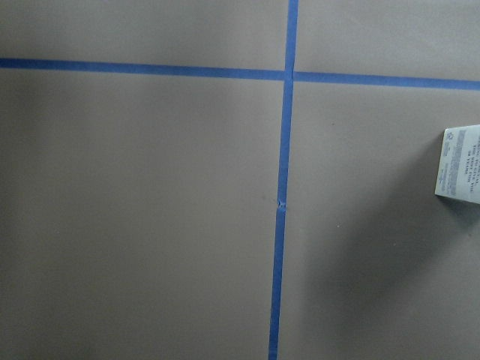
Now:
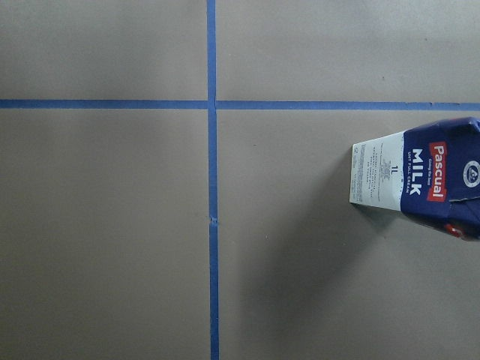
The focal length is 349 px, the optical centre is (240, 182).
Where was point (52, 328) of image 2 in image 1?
[107, 304]
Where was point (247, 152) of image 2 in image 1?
[324, 132]
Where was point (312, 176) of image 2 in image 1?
[395, 163]
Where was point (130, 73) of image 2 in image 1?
[200, 36]
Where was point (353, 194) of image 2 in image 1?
[442, 186]
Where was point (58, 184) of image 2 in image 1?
[119, 155]
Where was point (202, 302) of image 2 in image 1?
[263, 290]
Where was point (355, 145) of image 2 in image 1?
[448, 130]
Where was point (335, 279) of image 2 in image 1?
[410, 277]
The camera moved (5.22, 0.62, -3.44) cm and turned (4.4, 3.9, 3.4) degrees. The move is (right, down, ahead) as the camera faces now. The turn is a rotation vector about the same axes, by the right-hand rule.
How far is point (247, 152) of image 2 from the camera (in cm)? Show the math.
Same point in image 1: (324, 132)
Lens distortion: small
With the camera's turn undone = (324, 132) rotated by (-4.4, -3.9, -3.4) degrees = (296, 156)
Disparity in x = 296 - 247 = 49 px
Pixels from centre = 296 - 240 = 56 px
Depth = (focal length * move right - pixels from centre * move ahead) / disparity = (349 * 5.22 - 56 * (-3.44)) / 49 = (1821.78 - (-192.64)) / 49 = 2014.42 / 49 = 41.1 cm
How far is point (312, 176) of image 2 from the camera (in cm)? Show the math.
Same point in image 1: (395, 163)
Lens distortion: small
With the camera's turn undone = (395, 163) rotated by (-4.4, -3.9, -3.4) degrees = (366, 182)
Disparity in x = 366 - 312 = 54 px
Pixels from centre = 366 - 240 = 126 px
Depth = (focal length * move right - pixels from centre * move ahead) / disparity = (349 * 5.22 - 126 * (-3.44)) / 54 = (1821.78 - (-433.44)) / 54 = 2255.22 / 54 = 41.8 cm
